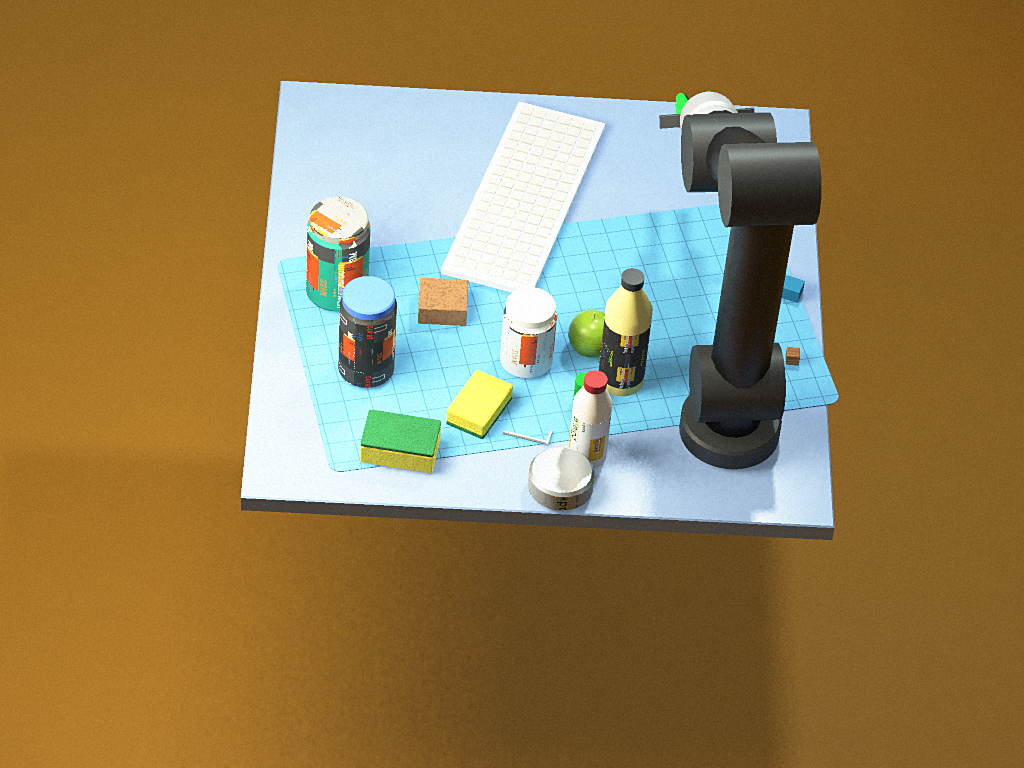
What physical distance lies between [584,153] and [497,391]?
488mm

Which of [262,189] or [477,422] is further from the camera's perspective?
[262,189]

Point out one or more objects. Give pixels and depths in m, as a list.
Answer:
- cube [792,356]: 4.535 m
- jar [528,332]: 4.433 m

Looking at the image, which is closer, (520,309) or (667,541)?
(520,309)

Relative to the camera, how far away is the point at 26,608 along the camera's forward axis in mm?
5141

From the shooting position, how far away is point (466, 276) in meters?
4.612

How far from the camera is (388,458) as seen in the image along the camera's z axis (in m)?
4.371

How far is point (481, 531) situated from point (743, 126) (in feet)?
3.808

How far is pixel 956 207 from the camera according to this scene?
584.9 cm

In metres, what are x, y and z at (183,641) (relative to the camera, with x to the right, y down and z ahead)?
(-0.497, 0.390, 5.115)

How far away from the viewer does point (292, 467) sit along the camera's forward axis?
4.377 m

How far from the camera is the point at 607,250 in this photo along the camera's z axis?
4675mm

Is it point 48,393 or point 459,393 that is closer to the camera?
point 459,393

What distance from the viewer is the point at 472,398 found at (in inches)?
174.62

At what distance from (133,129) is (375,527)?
986 mm

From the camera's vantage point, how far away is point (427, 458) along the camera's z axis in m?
4.358

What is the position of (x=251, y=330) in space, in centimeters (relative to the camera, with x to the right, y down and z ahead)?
(-42.8, -8.8, 555.8)

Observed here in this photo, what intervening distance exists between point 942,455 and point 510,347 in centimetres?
122.3
